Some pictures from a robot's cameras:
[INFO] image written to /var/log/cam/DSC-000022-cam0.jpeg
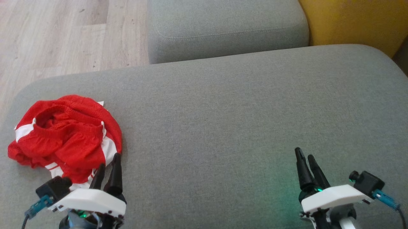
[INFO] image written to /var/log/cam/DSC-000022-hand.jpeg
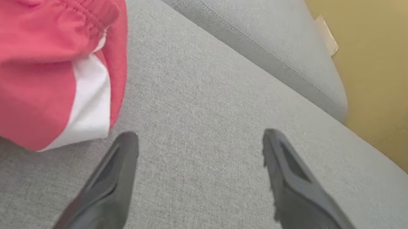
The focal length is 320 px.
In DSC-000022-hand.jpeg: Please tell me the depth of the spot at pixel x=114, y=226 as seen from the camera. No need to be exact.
Around 80 mm.
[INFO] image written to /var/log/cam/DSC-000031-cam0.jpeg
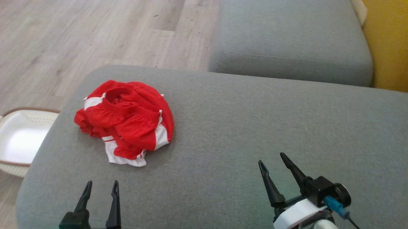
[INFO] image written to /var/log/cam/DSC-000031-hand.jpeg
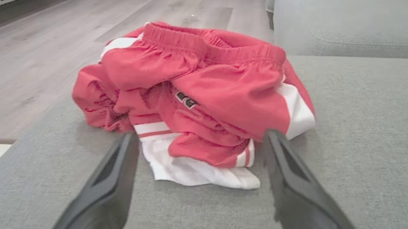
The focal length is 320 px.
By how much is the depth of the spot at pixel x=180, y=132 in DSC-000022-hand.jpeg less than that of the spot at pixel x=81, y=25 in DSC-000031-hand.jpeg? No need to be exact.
1843 mm.
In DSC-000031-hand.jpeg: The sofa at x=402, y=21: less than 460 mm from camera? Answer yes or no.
No.
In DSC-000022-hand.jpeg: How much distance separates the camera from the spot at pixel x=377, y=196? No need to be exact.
Around 446 mm.
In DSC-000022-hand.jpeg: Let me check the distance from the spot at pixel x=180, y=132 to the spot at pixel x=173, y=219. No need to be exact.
Around 75 mm.
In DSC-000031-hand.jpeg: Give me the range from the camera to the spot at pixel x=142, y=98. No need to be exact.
Around 293 mm.
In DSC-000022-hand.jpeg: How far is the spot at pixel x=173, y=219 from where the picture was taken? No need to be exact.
Around 217 mm.
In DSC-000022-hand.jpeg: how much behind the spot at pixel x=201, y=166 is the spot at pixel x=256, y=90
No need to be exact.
Around 152 mm.
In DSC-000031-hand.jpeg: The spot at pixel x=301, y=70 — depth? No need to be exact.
Around 452 mm.
